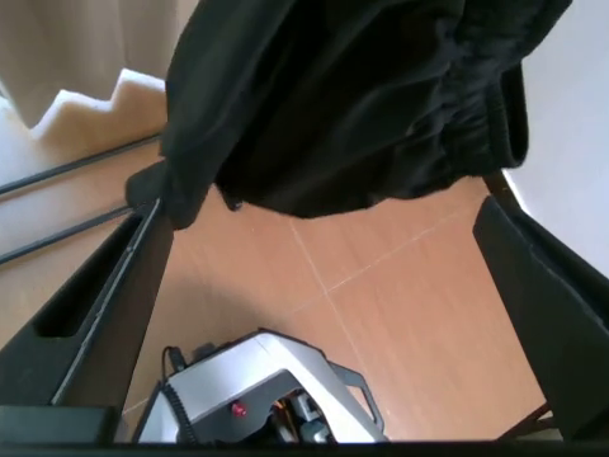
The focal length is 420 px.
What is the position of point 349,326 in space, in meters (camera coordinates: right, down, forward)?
(0.141, 0.310, 1.313)

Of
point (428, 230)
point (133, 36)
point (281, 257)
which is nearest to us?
point (133, 36)

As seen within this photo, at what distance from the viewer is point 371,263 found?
1406mm

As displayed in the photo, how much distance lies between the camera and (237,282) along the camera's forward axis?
1220 millimetres

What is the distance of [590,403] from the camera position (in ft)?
0.441

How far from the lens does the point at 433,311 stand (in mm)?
1444

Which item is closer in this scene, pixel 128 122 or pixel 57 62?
pixel 57 62

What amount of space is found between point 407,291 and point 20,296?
113.8 centimetres

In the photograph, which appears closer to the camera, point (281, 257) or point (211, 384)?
point (211, 384)

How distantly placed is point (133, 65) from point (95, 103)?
15.6 cm

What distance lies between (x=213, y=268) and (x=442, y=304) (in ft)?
2.647

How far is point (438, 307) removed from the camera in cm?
145.5

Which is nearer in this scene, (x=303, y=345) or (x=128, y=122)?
(x=303, y=345)

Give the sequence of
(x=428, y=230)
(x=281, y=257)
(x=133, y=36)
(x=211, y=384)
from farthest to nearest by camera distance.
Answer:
1. (x=428, y=230)
2. (x=281, y=257)
3. (x=133, y=36)
4. (x=211, y=384)

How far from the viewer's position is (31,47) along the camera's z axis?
86.9 cm

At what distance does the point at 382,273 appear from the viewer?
4.631 feet

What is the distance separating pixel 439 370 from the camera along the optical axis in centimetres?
139.0

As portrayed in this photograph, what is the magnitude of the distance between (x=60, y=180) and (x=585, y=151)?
1.551 metres

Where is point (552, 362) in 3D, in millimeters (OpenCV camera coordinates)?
(94, 51, 157)

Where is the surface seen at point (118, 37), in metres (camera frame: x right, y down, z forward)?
(-0.466, -0.479, 1.024)

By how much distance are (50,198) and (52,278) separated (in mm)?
213

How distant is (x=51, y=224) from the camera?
106.7cm

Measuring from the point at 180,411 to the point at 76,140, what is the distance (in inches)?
31.00
